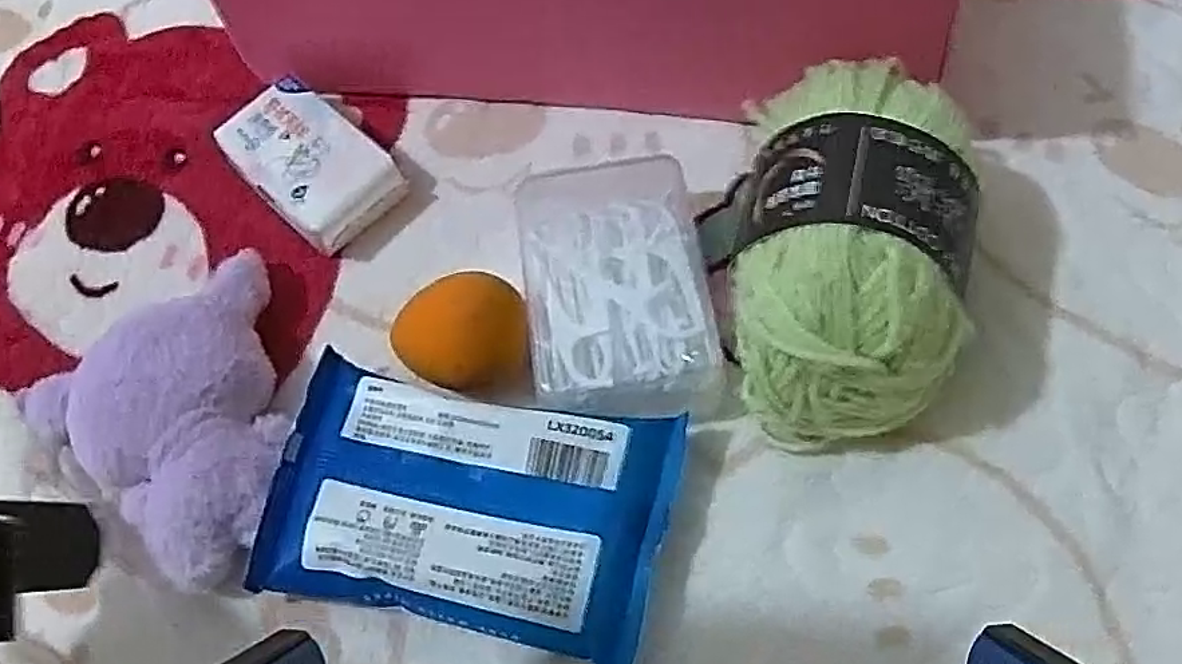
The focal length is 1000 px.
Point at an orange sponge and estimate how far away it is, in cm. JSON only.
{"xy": [461, 320], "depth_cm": 30.8}
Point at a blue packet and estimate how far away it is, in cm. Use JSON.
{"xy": [467, 516], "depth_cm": 29.3}
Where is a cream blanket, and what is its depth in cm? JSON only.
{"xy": [1117, 501], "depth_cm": 29.4}
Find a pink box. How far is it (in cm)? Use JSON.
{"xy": [569, 0], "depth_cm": 32.2}
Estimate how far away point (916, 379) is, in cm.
27.9
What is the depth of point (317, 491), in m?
0.299
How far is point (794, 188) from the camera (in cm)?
28.0
